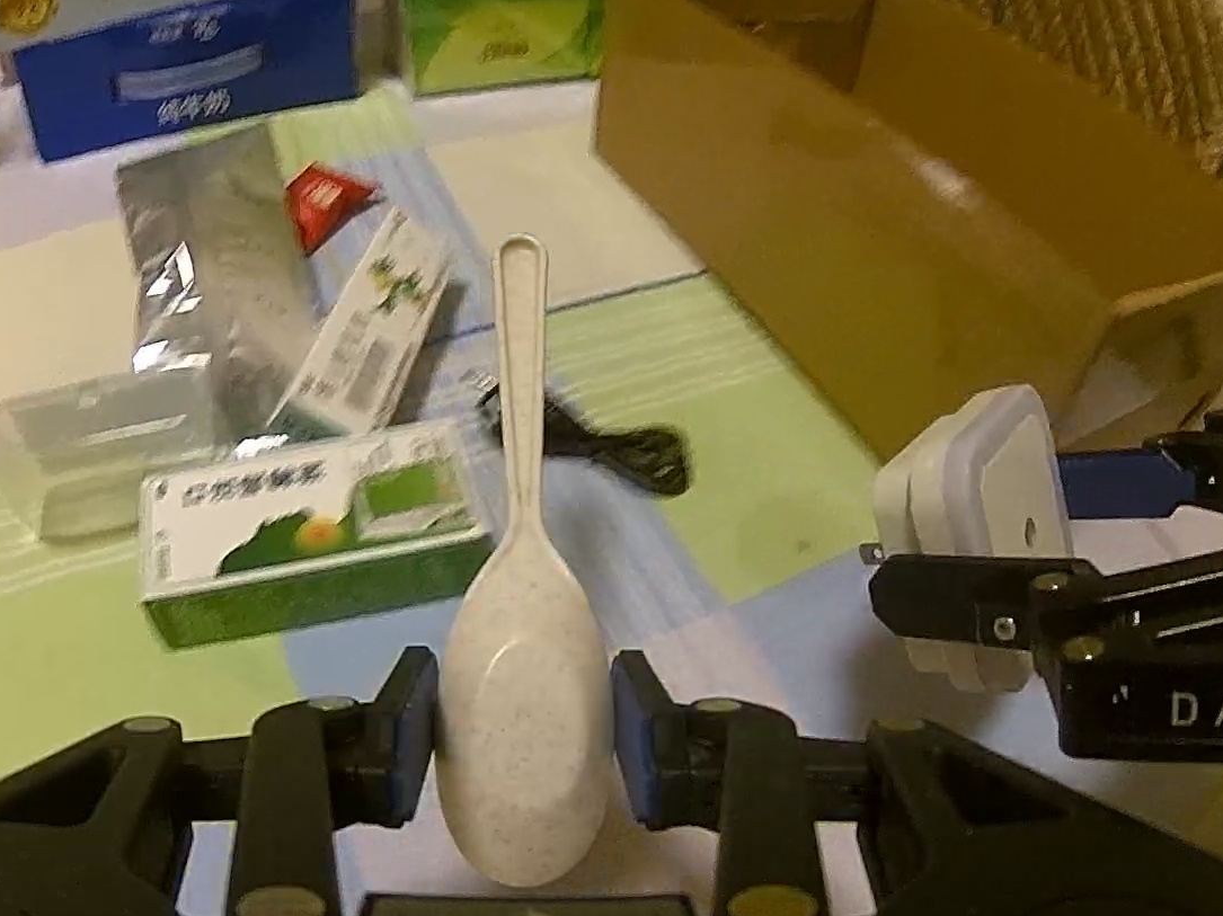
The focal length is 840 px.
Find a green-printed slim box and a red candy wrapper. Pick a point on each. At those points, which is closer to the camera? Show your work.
Green-printed slim box: at (356, 525), depth: about 26.8 cm
Red candy wrapper: at (319, 199), depth: about 42.0 cm
Compare the depths: 26.8 < 42.0
Closer: green-printed slim box
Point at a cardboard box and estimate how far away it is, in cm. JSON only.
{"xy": [927, 211], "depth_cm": 26.8}
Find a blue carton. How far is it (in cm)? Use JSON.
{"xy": [256, 53], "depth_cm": 48.9}
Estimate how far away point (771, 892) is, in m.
0.062
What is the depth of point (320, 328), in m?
0.349
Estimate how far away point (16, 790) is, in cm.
7.4
